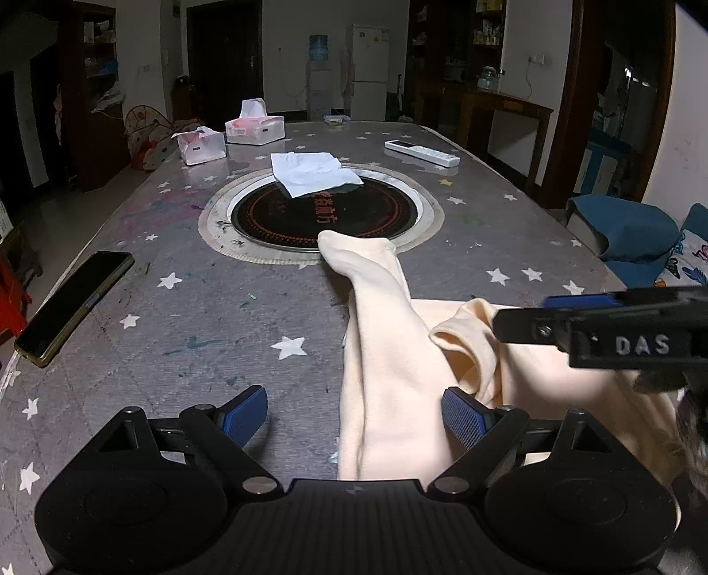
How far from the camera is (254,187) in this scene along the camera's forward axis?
18.04 inches

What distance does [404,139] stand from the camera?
2.327ft

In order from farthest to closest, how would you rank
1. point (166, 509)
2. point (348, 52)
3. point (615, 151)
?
point (348, 52), point (615, 151), point (166, 509)

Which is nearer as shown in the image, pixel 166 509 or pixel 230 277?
pixel 166 509

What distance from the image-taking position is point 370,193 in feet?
1.456

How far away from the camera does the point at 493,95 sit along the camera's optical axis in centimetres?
165.2

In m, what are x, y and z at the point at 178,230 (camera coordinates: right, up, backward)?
(-0.219, 0.099, -0.356)

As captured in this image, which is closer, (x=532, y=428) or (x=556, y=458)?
(x=556, y=458)

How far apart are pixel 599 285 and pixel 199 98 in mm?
4742

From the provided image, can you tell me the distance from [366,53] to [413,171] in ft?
13.474

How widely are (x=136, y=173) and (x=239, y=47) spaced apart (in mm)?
2281

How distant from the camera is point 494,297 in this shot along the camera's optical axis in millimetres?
278

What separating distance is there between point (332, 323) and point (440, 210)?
0.816 ft

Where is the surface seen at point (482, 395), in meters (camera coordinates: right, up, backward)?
(0.072, -0.048, -0.173)

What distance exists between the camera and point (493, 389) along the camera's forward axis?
0.182m

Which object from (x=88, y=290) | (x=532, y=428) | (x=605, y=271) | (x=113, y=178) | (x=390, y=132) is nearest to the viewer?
(x=532, y=428)

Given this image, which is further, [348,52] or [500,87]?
[348,52]

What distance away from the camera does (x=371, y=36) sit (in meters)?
3.105

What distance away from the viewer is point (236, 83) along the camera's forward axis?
3.460 m

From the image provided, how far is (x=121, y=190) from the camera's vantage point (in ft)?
7.644

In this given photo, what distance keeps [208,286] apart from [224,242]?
82mm

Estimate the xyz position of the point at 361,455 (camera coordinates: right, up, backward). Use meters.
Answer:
(0.003, -0.071, -0.151)

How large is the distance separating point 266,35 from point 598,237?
15.032ft
